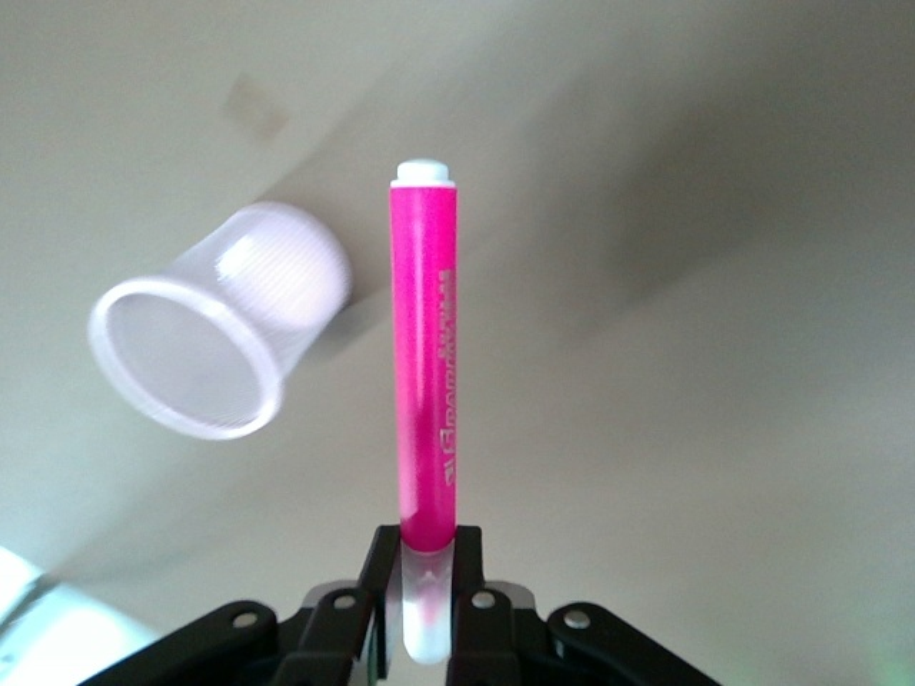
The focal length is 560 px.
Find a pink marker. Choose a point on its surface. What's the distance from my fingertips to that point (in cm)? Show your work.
Where the fingertips would meet: pixel (427, 558), depth: about 16.4 cm
Pink marker: pixel (423, 193), depth: about 11.8 cm
Forward = object depth - fingertip depth = 11.8 - 16.4 = -4.6 cm
Right of the fingertips: about 0.2 cm
Down from the fingertips: about -9.5 cm
Distance = sqrt(forward^2 + right^2 + down^2) = sqrt((-4.6)^2 + 0.2^2 + (-9.5)^2) = 10.6 cm
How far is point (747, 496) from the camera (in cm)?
35.4
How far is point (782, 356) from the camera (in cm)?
28.7
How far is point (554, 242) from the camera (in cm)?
27.4
